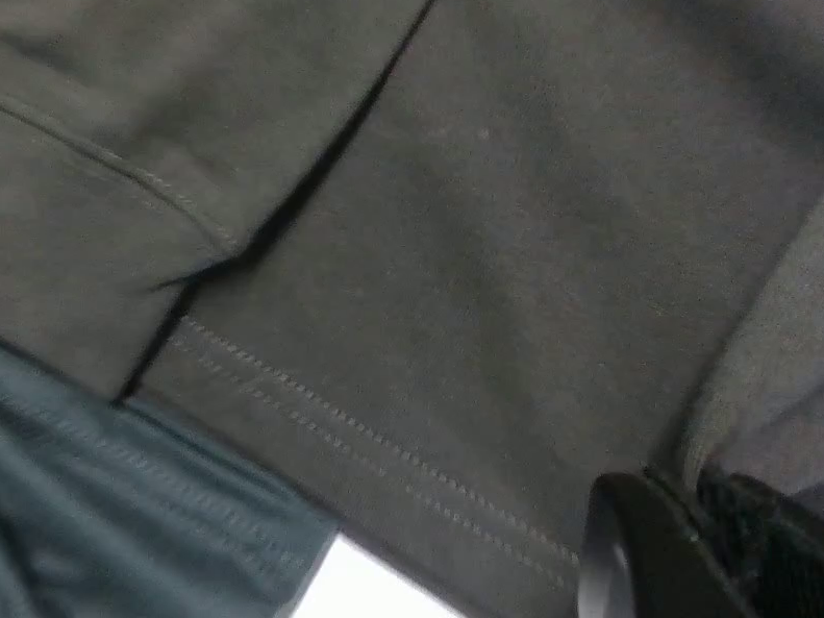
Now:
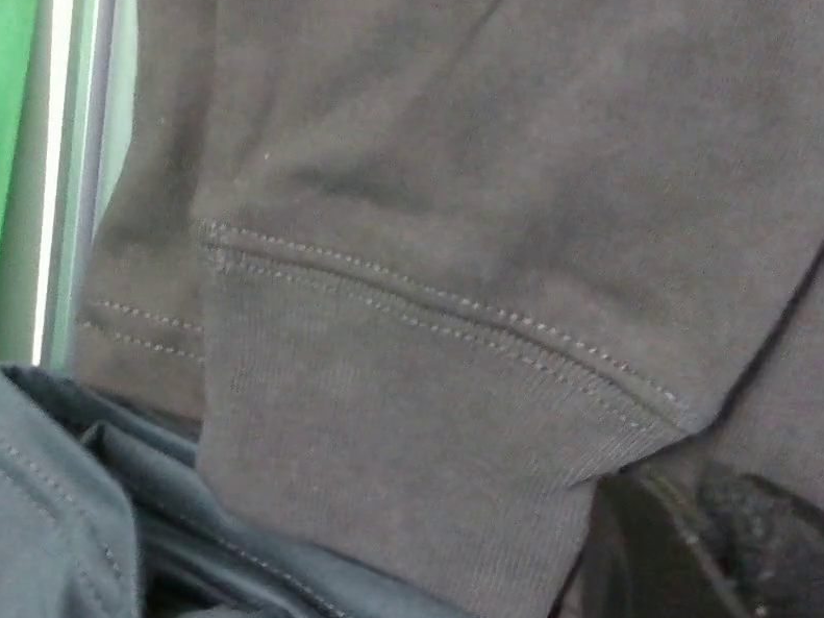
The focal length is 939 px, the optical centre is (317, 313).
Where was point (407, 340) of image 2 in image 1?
[62, 177]
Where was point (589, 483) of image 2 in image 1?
[168, 287]
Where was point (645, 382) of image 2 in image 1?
[216, 227]
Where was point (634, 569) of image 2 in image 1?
on the gripper
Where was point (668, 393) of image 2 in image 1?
[223, 229]
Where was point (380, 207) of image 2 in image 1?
[60, 74]
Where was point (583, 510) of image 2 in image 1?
[162, 306]
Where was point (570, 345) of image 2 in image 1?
[174, 195]
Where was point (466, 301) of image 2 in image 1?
[109, 153]
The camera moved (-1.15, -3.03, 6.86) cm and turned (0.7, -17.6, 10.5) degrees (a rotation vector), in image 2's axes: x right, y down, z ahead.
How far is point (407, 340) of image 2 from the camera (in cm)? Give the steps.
Same point in image 1: (62, 177)
Lens distortion: small
Corrected for the turn = (62, 177) rotated by (-0.7, 17.6, -10.5) degrees = (337, 215)
Disparity in y = 215 - 340 = -125 px
Pixels from centre = 215 - 313 = -98 px
Depth = (focal length · move down - pixels from centre · move ahead) / disparity = (939 · (-3.03) - (-98) · 6.86) / (-125) = (-2845.17 - (-672.28)) / (-125) = -2172.89 / (-125) = 17.4 cm
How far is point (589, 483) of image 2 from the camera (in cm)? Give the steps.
Same point in image 1: (168, 287)
Lens distortion: small
Corrected for the turn = (168, 287) rotated by (-0.7, 17.6, -10.5) degrees = (456, 300)
Disparity in y = 300 - 483 = -183 px
Pixels from centre = 300 - 313 = -13 px
Depth = (focal length · move down - pixels from centre · move ahead) / disparity = (939 · (-3.03) - (-13) · 6.86) / (-183) = (-2845.17 - (-89.18)) / (-183) = -2755.99 / (-183) = 15.1 cm
